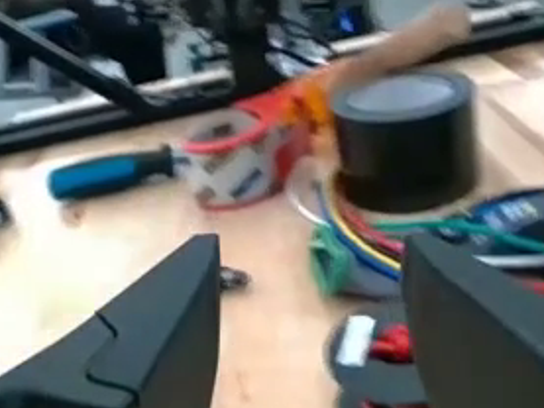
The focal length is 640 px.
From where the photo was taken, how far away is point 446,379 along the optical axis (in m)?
0.092

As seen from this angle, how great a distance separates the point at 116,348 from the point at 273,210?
1.427ft

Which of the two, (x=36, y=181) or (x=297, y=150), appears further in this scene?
(x=36, y=181)

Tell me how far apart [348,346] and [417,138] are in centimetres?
18.1

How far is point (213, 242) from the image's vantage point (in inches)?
3.98

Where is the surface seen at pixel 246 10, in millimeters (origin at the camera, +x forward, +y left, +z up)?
(513, 21, 158)

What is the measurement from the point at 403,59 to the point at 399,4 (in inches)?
143.95

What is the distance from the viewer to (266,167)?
1.678 ft

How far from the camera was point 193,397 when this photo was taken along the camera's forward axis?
0.272 ft

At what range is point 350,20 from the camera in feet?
9.061

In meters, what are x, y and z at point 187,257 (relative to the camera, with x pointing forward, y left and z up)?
(0.093, 0.012, -0.008)

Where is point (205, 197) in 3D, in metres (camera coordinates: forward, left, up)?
(0.525, 0.055, 0.006)

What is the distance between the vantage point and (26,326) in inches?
16.82

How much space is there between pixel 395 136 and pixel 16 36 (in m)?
0.477

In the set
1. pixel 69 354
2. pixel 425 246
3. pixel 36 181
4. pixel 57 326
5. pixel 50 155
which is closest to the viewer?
pixel 69 354

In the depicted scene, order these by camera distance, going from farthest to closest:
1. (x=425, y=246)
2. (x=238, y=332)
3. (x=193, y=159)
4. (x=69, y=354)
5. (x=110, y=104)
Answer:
(x=110, y=104), (x=193, y=159), (x=238, y=332), (x=425, y=246), (x=69, y=354)

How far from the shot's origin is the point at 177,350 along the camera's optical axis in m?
0.072

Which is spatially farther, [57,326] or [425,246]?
[57,326]

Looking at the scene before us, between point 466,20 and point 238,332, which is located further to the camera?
point 466,20

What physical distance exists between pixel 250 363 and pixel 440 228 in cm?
13.6

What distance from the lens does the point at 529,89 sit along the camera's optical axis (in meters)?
0.619

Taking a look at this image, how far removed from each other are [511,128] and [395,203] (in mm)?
161

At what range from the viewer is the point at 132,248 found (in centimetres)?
49.5
